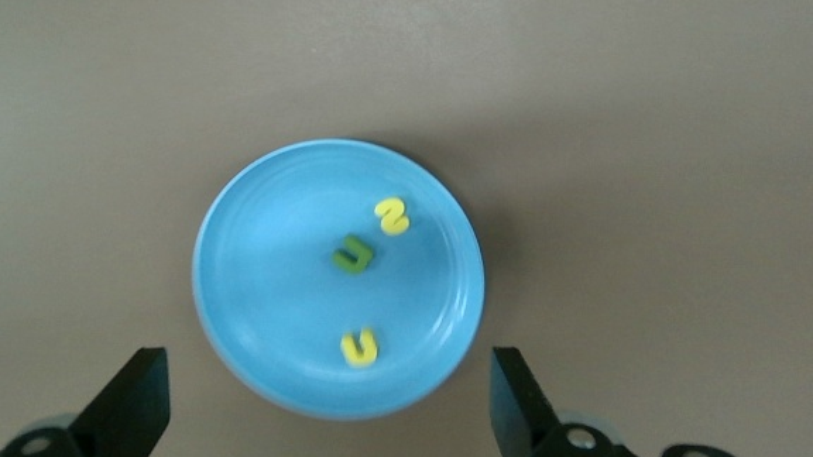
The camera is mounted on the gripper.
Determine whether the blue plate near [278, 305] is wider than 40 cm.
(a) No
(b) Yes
a
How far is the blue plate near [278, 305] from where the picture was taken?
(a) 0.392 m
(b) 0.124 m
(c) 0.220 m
a
